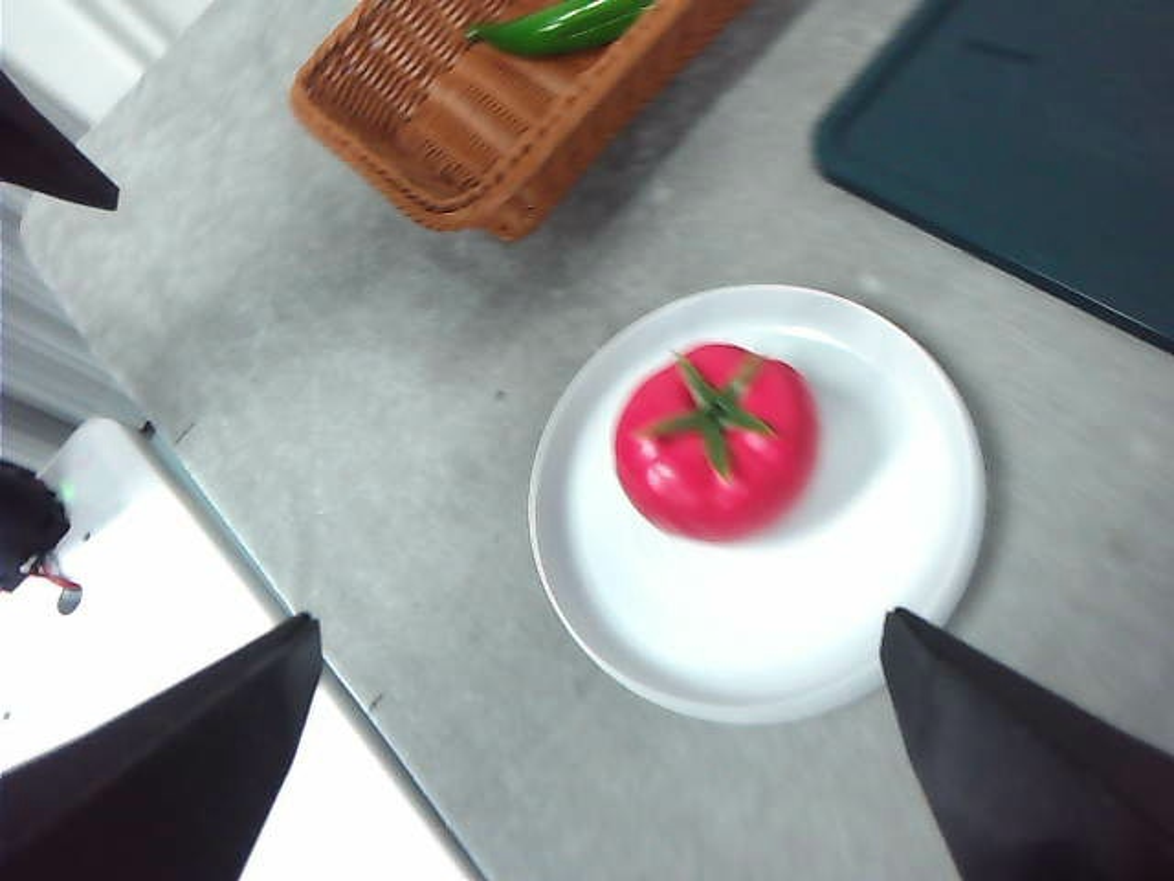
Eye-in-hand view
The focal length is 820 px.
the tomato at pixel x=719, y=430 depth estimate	30.1 cm
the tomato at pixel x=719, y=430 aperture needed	7.5 cm
